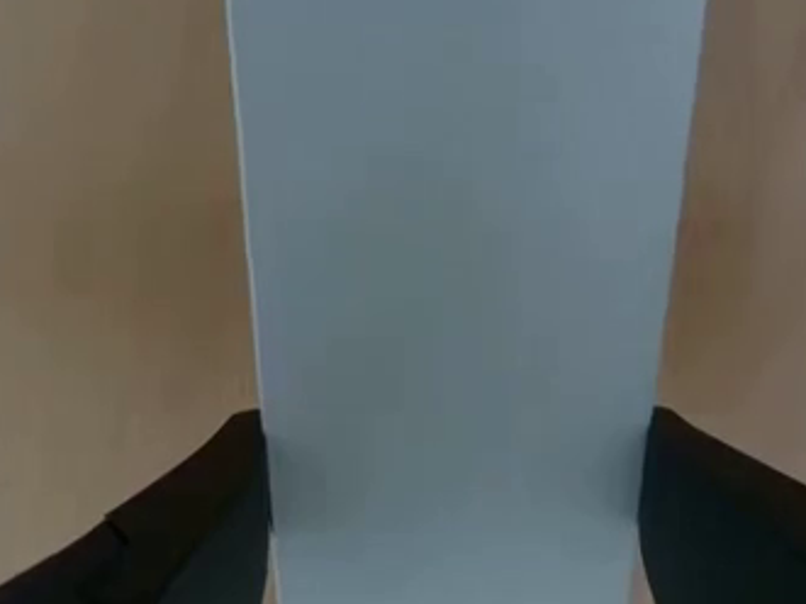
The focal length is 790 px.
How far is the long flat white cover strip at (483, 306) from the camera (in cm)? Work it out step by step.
Real span ~ 4.7 cm
Endpoints: (254, 306), (665, 306)
Apparent span = 665 - 254 = 411 px
Distance from the camera = focal length * real span / apparent span = 790 * 4.7 / 411 = 9.0 cm
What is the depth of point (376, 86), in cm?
8.2
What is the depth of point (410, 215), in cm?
8.6
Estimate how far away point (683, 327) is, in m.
0.135
